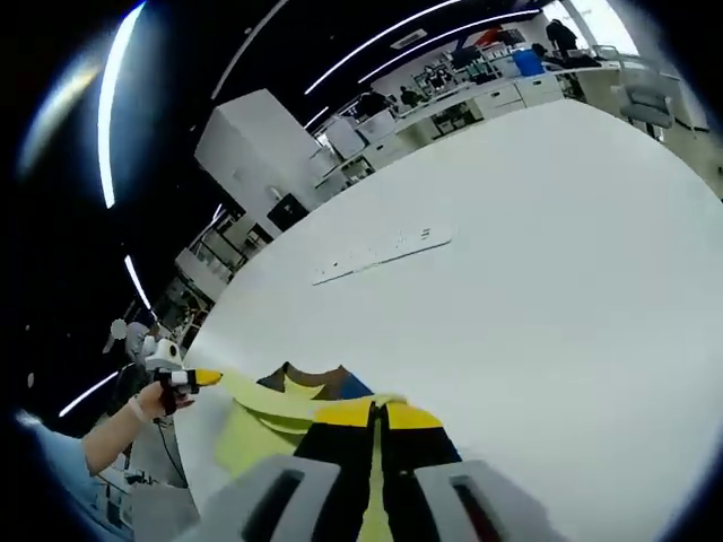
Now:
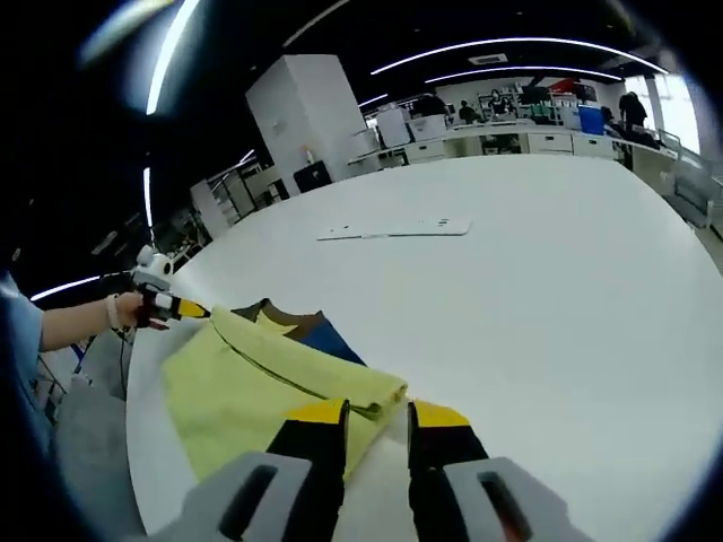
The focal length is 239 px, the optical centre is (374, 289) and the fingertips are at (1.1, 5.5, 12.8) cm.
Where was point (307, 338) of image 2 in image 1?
[338, 394]
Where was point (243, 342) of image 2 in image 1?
[278, 413]
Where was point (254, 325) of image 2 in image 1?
[284, 394]
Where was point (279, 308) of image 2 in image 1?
[302, 370]
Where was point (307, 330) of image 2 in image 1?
[335, 387]
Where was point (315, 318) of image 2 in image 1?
[339, 374]
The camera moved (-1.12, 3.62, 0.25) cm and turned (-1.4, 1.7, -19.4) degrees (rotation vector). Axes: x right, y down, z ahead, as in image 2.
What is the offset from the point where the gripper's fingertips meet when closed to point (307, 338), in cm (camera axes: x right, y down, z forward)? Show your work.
Same point in image 1: (338, 394)
Lens distortion: too large to triangulate
Depth by eye ≈ 22.1 cm
Right of the camera ≈ -6.5 cm
Down from the camera ≈ 4.7 cm
From the fingertips = (right, down, depth) − fingertips = (-6.5, 4.7, 22.1) − (1.1, 5.5, 12.8) = (-7.6, -0.8, 9.3) cm
Between the fingers? no
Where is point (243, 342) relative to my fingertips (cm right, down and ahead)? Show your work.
Same point in image 1: (278, 413)
Lens distortion: too large to triangulate
Depth by eye ≈ 24.0 cm
Right of the camera ≈ -15.1 cm
Down from the camera ≈ 6.1 cm
From the fingertips = (right, down, depth) − fingertips = (-15.1, 6.1, 24.0) − (1.1, 5.5, 12.8) = (-16.2, 0.6, 11.2) cm
Between the fingers? no
